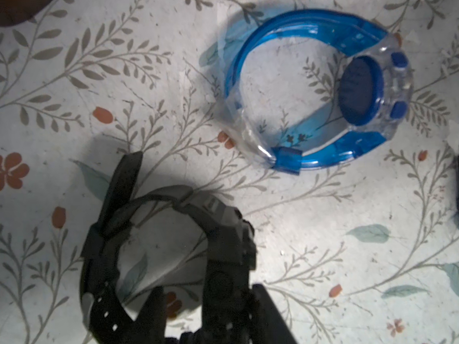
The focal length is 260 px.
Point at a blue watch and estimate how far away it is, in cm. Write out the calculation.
Location: (375, 86)
Edge pixels: (227, 70), (405, 115)
Span in pixels = √((405 − 227)² + (115 − 70)²) = 184 px
Physical span ≈ 7.3 cm
Depth = focal length × physical span ÷ span in pixels = 260 × 7.3 ÷ 184 = 10.3 cm
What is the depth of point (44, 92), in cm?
11.7
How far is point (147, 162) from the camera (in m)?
0.125
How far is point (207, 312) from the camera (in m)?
0.076
